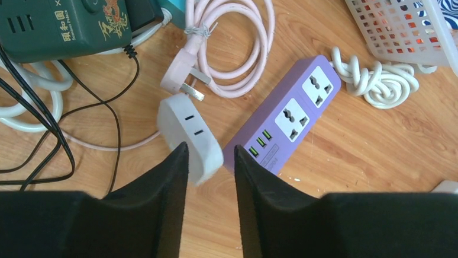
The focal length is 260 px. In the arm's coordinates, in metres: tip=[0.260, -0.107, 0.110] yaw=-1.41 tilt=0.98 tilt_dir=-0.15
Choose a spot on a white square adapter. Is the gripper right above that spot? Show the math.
White square adapter: at (181, 124)
Spot straight below the gripper: (194, 146)
Error right in the picture: about -0.007 m
Error up in the picture: about 0.014 m
Picture right, in the arm's axes = (cos(yaw), sin(yaw)) = (cos(-1.41), sin(-1.41)) = (0.160, -0.987)
Picture up, in the arm's axes = (-sin(yaw), cos(yaw)) = (0.987, 0.160)
Move = error right * picture right + error up * picture up = -0.007 * (0.160, -0.987) + 0.014 * (0.987, 0.160) = (0.013, 0.009) m
Target = tip + move = (0.260, -0.107) + (0.013, 0.009) = (0.273, -0.098) m
Length of the move = sqrt(0.013^2 + 0.009^2) = 0.016 m
Lined up (within 0.02 m)? 0.016 < 0.02, so yes
